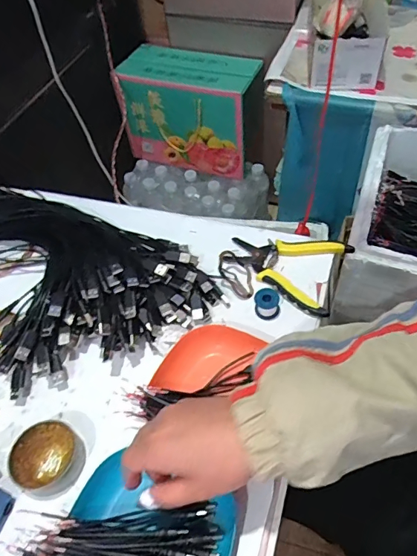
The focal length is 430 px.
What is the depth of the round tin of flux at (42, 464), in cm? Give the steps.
Edge pixels: (7, 459), (85, 459)
Real size: about 7.6 cm
Size in the image = 85 - 7 = 78 px
Depth = focal length * real size / size in the image = 430 * 7.6 / 78 = 41.9 cm
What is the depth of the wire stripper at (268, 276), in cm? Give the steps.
Edge pixels: (218, 268), (353, 248)
Real size: about 17.8 cm
Size in the image = sqrt((353 - 218)^2 + (268 - 248)^2) = 136 px
Depth = focal length * real size / size in the image = 430 * 17.8 / 136 = 56.3 cm
